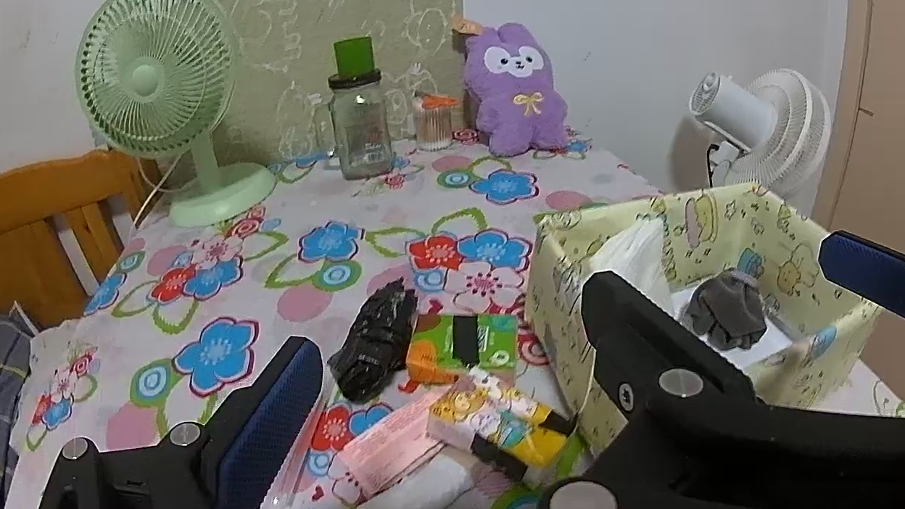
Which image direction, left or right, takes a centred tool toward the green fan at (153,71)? Left
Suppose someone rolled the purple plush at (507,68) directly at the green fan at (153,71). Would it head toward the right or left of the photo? Left
